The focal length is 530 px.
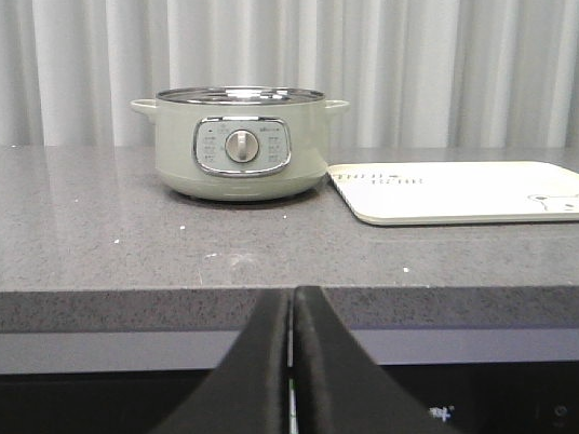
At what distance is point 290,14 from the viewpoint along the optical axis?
102.8 centimetres

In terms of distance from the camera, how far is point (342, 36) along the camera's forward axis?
1.042 metres

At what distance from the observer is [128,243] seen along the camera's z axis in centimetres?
56.6

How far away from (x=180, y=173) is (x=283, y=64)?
485 mm

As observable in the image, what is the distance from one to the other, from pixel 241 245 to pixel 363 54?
0.628 metres

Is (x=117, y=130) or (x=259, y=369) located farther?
(x=117, y=130)

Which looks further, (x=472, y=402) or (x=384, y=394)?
(x=472, y=402)

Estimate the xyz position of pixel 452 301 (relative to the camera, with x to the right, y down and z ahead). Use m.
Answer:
(0.144, 0.075, 0.482)

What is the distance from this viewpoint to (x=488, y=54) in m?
1.056

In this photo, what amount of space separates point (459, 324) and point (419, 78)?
0.700m

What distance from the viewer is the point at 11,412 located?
19.79 inches

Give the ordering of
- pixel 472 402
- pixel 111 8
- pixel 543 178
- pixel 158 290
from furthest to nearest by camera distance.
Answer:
pixel 111 8 > pixel 543 178 > pixel 472 402 > pixel 158 290

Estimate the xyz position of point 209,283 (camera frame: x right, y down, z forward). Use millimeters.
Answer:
(-71, 59, 477)

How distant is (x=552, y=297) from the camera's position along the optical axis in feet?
1.590

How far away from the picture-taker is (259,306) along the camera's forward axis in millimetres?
107

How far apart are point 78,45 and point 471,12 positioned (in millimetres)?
781

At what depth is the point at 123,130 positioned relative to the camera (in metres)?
1.067

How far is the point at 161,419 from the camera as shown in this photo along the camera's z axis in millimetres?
520

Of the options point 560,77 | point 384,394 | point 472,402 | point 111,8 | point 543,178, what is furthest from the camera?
point 560,77

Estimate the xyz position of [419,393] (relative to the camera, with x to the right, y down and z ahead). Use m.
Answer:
(0.125, 0.169, 0.526)

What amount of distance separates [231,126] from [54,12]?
0.604m

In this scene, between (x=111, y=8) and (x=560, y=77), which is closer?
(x=111, y=8)

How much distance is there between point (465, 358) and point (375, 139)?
646mm
